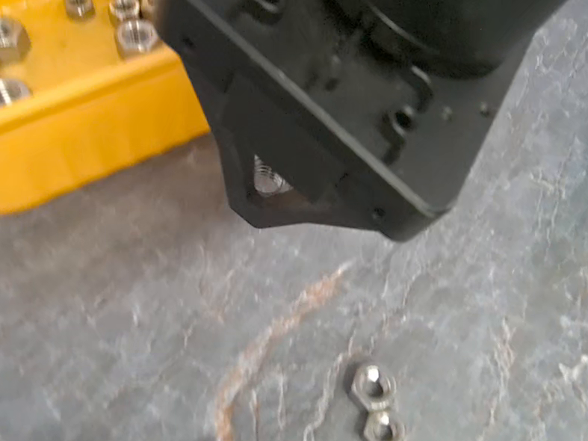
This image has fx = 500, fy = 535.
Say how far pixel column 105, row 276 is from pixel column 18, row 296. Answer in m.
0.038

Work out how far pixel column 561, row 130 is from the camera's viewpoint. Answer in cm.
32.5

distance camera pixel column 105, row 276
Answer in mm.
238

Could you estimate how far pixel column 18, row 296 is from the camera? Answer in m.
0.229

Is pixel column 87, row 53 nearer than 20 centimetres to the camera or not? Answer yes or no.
No

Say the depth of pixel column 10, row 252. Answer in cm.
24.1

